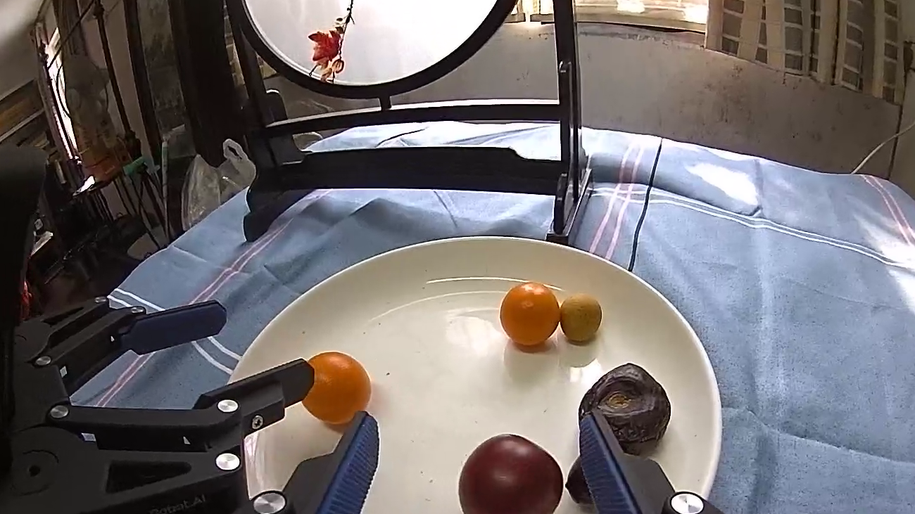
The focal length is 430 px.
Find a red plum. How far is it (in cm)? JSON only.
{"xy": [510, 484], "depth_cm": 15.0}
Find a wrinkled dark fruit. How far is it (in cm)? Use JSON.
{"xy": [628, 406], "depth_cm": 18.4}
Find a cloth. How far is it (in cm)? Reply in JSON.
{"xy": [830, 338], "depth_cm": 22.6}
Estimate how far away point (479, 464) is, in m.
0.16
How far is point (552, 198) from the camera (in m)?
0.40
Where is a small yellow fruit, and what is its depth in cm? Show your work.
Position in the image: (581, 317)
Endpoints: (581, 294), (581, 344)
Size in pixels = 344 - 294 = 50 px
Real size ≈ 2.9 cm
Depth = focal length * real size / size in pixels = 430 * 2.9 / 50 = 24.9 cm
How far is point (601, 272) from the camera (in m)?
0.26
